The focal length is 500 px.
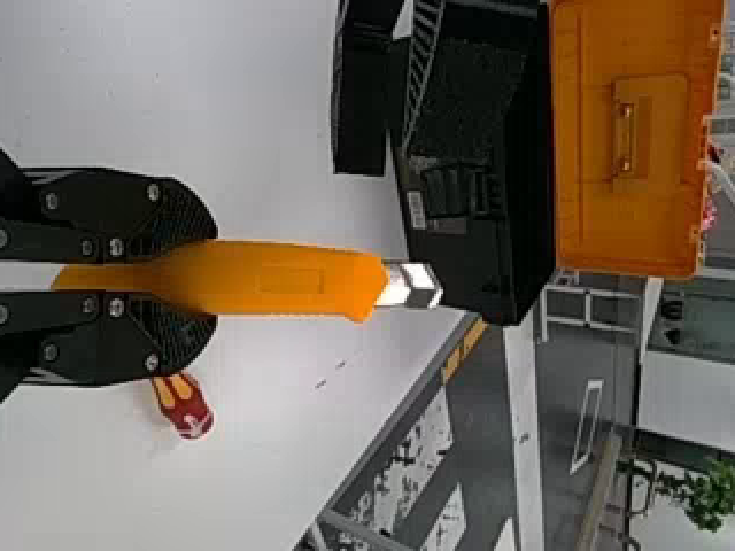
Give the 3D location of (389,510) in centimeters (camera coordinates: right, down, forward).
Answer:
(9.9, 106.5, 225.1)

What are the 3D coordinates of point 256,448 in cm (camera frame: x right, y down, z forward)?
(-10.7, 16.6, 47.8)

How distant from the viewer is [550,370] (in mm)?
4313

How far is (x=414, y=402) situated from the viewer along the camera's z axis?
234.4 centimetres

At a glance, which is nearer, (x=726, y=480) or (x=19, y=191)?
(x=19, y=191)

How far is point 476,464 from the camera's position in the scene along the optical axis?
3.088m

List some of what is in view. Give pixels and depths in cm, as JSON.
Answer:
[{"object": "red-and-yellow screwdriver", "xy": [180, 405], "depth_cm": 36.8}]

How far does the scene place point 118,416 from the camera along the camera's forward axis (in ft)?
1.180

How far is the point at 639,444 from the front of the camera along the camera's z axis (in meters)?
8.706

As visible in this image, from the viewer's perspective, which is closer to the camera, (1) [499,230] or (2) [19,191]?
(2) [19,191]

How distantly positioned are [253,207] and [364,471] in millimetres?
1823

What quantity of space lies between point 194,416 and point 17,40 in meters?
0.268

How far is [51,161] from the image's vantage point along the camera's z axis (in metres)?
0.307

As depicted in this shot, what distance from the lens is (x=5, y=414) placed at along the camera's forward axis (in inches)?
11.85

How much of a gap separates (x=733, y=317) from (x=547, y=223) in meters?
8.620

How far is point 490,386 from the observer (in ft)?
10.339

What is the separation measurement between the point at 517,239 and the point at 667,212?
0.196m
